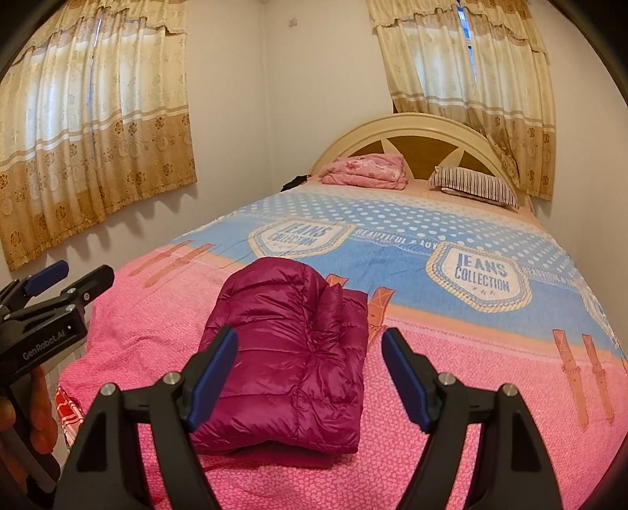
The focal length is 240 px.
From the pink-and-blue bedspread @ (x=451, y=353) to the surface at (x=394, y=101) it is 191.6 cm.
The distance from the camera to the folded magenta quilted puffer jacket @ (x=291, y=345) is 27.3 cm.
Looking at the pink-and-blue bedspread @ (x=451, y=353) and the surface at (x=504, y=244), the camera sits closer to the pink-and-blue bedspread @ (x=451, y=353).
